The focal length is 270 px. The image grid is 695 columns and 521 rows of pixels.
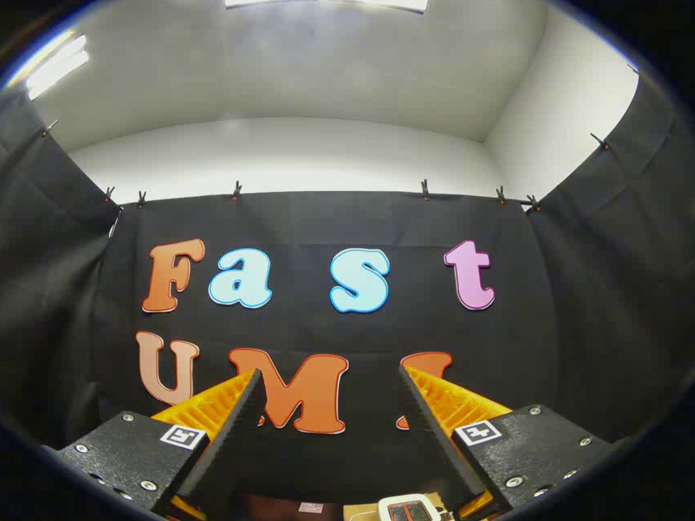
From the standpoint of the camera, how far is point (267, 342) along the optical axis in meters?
0.707

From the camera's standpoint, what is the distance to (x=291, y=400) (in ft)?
2.033

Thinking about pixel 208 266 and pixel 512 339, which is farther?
pixel 208 266

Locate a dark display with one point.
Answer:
(408, 516)

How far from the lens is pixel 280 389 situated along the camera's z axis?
63.5 centimetres

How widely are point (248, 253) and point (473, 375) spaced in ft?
2.779

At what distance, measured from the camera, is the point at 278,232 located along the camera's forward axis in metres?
0.889

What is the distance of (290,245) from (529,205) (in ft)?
3.462

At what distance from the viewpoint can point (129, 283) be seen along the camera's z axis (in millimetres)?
806

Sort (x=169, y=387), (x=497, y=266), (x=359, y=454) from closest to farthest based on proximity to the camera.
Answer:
(x=359, y=454)
(x=169, y=387)
(x=497, y=266)

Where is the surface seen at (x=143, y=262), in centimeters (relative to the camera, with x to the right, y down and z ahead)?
(-82.2, 0.7, 85.0)

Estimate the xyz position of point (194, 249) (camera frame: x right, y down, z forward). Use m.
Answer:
(-0.568, -0.049, 0.872)

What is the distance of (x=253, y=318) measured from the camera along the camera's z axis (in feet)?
2.444

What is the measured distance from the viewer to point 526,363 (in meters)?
0.659

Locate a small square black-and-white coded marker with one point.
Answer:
(182, 436)

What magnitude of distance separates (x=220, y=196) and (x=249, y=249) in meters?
0.355

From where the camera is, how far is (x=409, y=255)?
0.843m

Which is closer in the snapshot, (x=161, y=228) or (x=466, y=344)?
(x=466, y=344)

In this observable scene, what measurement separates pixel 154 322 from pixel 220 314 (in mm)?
288
